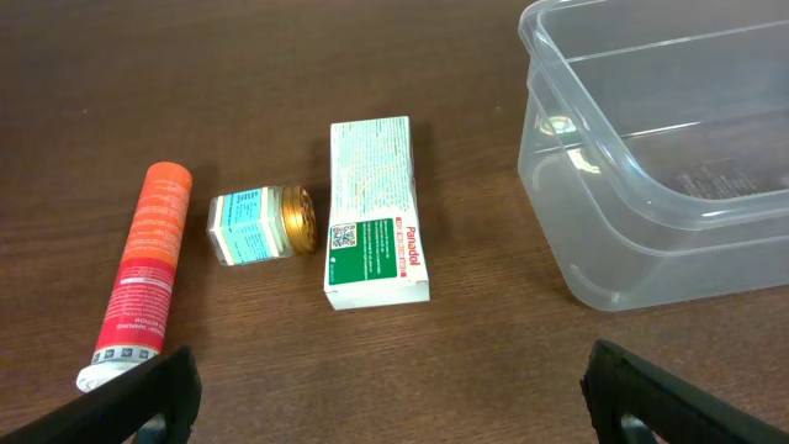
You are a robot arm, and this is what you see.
Which is in closer range of the fingertips, the white-and-green carton seen at (376, 270) or the container seen at (654, 162)?
Answer:
the white-and-green carton
What advance is still needed to bring the fingertips level with the small jar seen at (261, 217)?
Answer:
roughly 12.1 centimeters
lateral offset of the small jar seen at (261, 217) from the gripper fingers?
Answer:
left 7.1 centimeters
